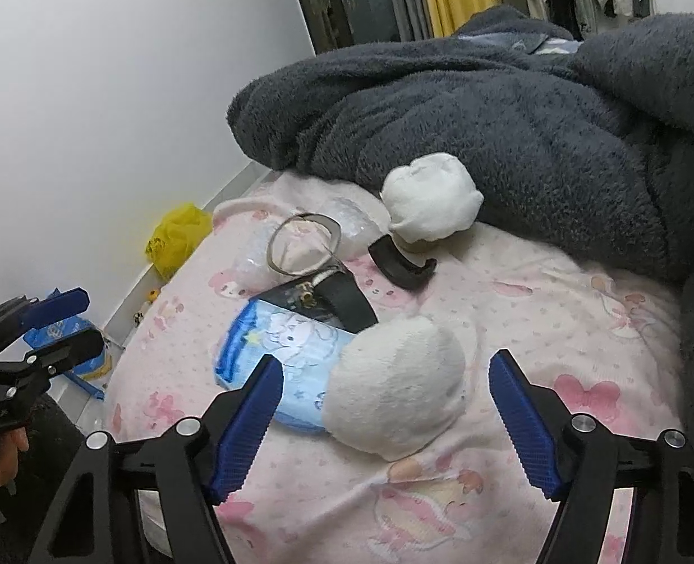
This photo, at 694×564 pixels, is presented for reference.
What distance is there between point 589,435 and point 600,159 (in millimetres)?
208

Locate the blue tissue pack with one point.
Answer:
(280, 352)

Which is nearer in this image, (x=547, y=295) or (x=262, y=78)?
(x=547, y=295)

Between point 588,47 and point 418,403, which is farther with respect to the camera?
point 588,47

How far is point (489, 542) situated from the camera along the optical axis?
10.7 centimetres

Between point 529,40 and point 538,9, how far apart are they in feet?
3.76

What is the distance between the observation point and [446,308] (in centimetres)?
20.2

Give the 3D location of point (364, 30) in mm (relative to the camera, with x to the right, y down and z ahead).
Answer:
(75, -1783, 1985)

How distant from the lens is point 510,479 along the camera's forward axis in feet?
0.41

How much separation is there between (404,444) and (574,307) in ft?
0.43

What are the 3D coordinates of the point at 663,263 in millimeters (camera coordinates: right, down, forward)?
(200, -9, 150)

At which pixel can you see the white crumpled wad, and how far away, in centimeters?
(398,385), 12.4 centimeters

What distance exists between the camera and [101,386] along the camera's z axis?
871 millimetres

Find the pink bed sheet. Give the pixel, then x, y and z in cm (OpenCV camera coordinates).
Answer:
(555, 312), at (12.1, 2.0, 17.6)

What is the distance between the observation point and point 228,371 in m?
0.17

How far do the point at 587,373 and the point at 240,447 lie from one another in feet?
0.53

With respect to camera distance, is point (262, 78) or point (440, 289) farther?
point (262, 78)

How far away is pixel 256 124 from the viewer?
39.1cm

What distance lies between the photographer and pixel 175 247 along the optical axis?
1.13 meters

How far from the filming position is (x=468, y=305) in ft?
0.66
